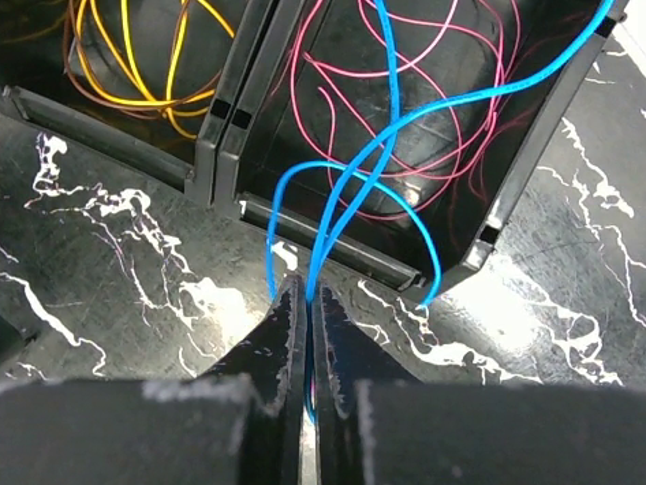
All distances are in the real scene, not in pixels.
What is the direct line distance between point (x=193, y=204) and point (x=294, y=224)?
about 80 mm
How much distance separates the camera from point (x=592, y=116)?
about 281 mm
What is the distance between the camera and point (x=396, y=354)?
about 325 mm
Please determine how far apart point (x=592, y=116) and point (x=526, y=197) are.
about 53 mm
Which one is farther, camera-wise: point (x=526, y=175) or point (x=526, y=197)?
point (x=526, y=197)
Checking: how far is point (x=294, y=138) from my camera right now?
about 289 mm
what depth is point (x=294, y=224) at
about 259 mm
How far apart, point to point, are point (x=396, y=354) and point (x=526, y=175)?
about 151 mm
